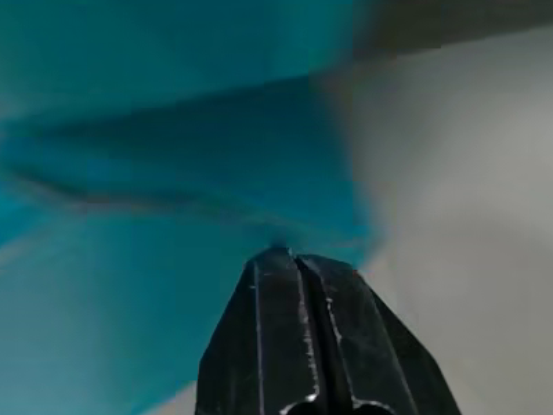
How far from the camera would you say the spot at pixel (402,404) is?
Roughly 6 centimeters.

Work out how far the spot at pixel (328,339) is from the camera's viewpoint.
Somewhere near 7 centimeters.

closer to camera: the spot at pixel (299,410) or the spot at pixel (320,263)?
The spot at pixel (299,410) is closer.

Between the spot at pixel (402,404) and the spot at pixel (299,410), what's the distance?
Roughly 1 centimeter.

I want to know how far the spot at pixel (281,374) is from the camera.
It's 6 centimeters away.

